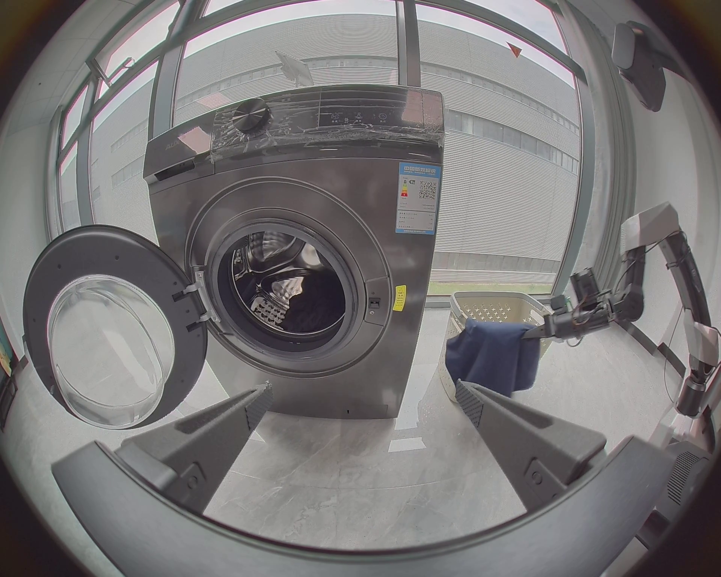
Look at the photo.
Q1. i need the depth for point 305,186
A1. Relative to the camera, point 305,186 sits at a depth of 27.5 cm.

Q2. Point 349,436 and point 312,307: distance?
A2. Taking depth into account, point 349,436 and point 312,307 are 43.6 cm apart.

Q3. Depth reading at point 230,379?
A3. Point 230,379 lies at roughly 49.7 cm from the camera.

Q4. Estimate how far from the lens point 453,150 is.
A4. From the lens, point 453,150 is about 88.2 cm away.

